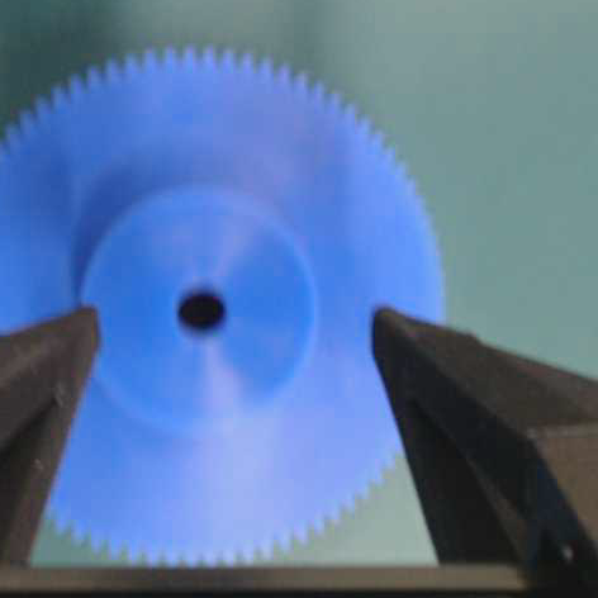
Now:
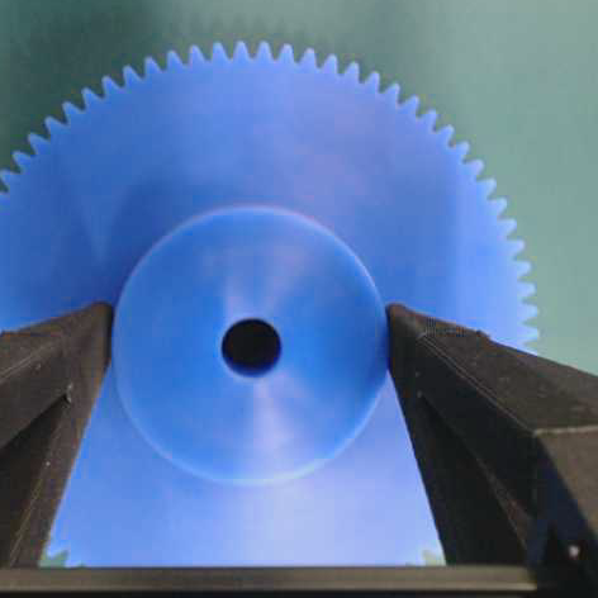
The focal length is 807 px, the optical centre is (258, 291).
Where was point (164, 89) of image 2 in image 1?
[121, 88]
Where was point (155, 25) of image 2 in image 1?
[114, 37]
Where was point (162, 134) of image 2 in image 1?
[120, 127]
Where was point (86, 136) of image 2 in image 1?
[54, 128]
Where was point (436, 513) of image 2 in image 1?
on the gripper
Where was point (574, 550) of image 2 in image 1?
on the gripper
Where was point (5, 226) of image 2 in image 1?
out of view
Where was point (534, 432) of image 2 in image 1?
on the gripper
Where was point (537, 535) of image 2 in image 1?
on the gripper
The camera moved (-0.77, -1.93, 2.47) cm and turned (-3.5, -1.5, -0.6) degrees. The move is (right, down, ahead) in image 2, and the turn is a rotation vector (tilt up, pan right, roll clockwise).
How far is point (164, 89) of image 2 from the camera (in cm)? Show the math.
Same point in image 1: (121, 88)
Lens distortion: small
Corrected for the turn = (121, 88) rotated by (3.5, 1.5, 0.6) degrees = (143, 34)
Disparity in y = 34 − 89 = -55 px
Pixels from centre = 34 − 291 = -257 px
Depth = (focal length × move down − pixels from centre × move ahead) / disparity = (807 × (-1.93) − (-257) × 2.47) / (-55) = (-1557.51 − (-634.79)) / (-55) = -922.72 / (-55) = 16.8 cm
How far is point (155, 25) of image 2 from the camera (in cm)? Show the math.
Same point in image 1: (114, 37)
Lens distortion: small
Corrected for the turn = (114, 37) rotated by (3.5, 1.5, 0.6) degrees = (136, -18)
Disparity in y = -18 − 25 = -43 px
Pixels from centre = -18 − 291 = -309 px
Depth = (focal length × move down − pixels from centre × move ahead) / disparity = (807 × (-1.93) − (-309) × 2.47) / (-43) = (-1557.51 − (-763.23)) / (-43) = -794.28 / (-43) = 18.5 cm
